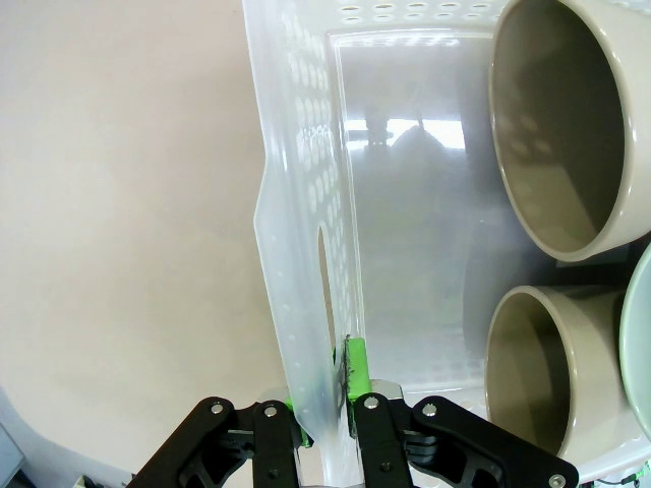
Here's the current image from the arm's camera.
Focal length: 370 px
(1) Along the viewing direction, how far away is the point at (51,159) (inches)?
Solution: 6.8 inches.
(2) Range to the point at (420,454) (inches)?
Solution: 3.7 inches.
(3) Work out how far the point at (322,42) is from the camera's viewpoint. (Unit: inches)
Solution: 5.5 inches.
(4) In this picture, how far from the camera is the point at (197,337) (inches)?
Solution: 8.1 inches.
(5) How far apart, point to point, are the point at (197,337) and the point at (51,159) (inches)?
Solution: 5.6 inches.
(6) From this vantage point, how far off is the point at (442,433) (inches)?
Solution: 3.5 inches.
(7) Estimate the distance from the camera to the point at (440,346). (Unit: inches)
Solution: 7.7 inches.
